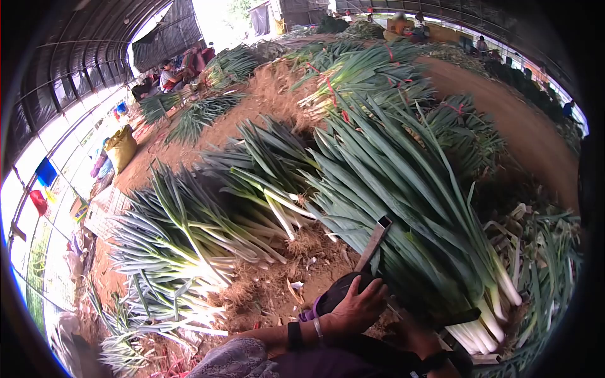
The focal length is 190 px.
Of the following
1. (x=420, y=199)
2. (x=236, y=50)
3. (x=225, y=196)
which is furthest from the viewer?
(x=236, y=50)

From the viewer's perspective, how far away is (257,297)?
773mm

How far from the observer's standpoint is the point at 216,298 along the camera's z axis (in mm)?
700

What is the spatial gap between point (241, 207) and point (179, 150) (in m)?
1.44

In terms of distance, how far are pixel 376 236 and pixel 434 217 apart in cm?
14.3

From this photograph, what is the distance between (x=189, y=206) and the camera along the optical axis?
80.3 centimetres

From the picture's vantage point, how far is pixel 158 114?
253.5cm

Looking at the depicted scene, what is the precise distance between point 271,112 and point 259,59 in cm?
239.2

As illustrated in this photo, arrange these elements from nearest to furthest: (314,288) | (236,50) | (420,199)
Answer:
(420,199) → (314,288) → (236,50)

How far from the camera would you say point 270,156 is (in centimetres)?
101.4

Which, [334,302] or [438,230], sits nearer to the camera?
[438,230]

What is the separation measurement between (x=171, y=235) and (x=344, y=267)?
31.94 inches

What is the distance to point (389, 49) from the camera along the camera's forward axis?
1003 mm

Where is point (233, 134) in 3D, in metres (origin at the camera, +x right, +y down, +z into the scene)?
(-0.623, -0.476, 1.740)

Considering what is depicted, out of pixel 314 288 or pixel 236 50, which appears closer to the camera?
pixel 314 288

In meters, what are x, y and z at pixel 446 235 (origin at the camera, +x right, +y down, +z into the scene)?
(0.282, 0.099, 0.281)

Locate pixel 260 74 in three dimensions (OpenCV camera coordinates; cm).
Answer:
(-49.4, -142.7, 218.8)

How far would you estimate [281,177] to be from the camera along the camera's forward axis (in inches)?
37.49

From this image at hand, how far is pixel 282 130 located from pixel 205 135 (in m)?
1.04

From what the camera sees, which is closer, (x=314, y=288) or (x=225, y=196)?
(x=314, y=288)

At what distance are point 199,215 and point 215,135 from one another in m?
1.28

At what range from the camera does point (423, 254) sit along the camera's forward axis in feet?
1.06

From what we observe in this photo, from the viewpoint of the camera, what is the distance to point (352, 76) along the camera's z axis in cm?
113.7
